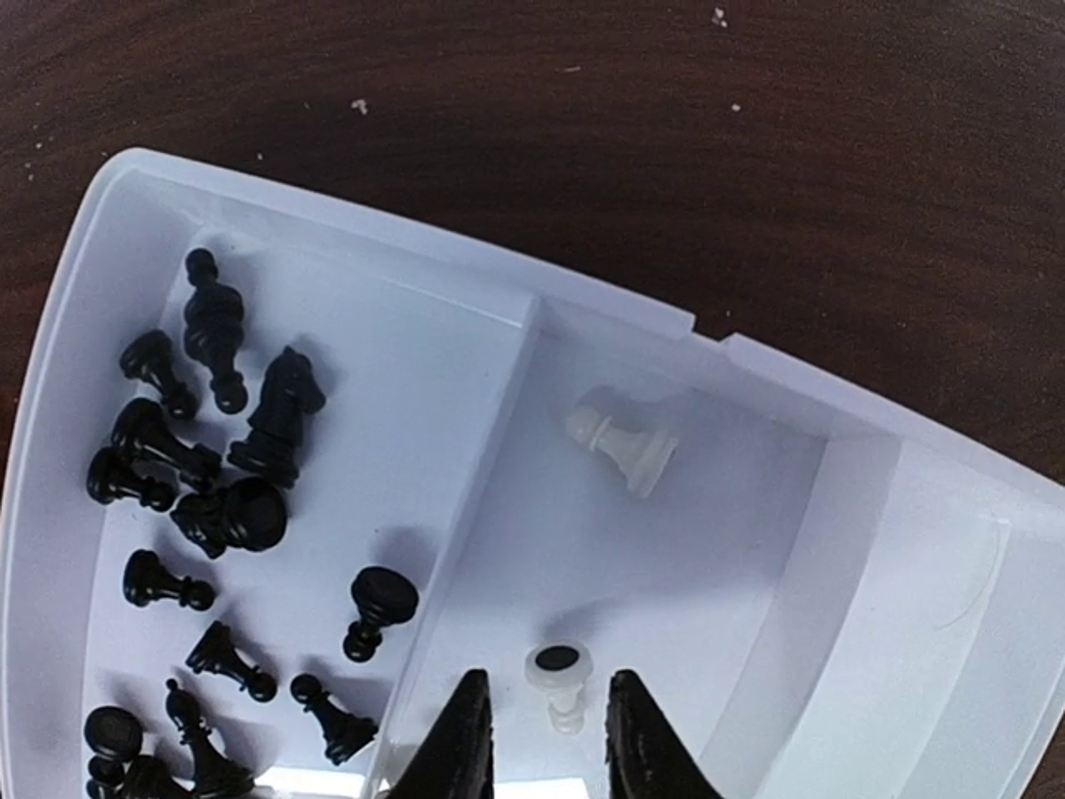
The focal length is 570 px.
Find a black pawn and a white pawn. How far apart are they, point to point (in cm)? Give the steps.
Black pawn: pixel (386, 598), depth ≈ 11.6 cm
White pawn: pixel (641, 456), depth ≈ 12.0 cm
Gap across the image ≈ 6.4 cm
Depth gap = 12.0 − 11.6 = 0.4 cm
Straight-line distance = √(gap across the image² + depth gap²) = √(6.4² + 0.4²) = 6.4 cm
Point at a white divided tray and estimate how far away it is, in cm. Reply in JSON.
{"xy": [829, 586], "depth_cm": 10.7}
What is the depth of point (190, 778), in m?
0.119
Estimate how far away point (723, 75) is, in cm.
14.2
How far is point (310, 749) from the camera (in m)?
0.122
